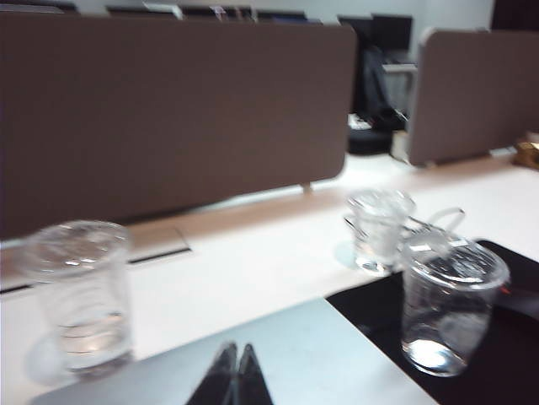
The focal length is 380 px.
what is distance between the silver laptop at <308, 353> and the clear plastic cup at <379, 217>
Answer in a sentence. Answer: The silver laptop at <308, 353> and the clear plastic cup at <379, 217> sit about 21.4 centimeters from each other.
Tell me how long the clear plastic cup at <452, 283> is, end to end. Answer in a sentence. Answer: The maximum extent of the clear plastic cup at <452, 283> is roughly 14.1 centimeters.
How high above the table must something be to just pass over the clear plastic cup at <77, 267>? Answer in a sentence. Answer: The top of the clear plastic cup at <77, 267> is 15.0 centimeters above the table.
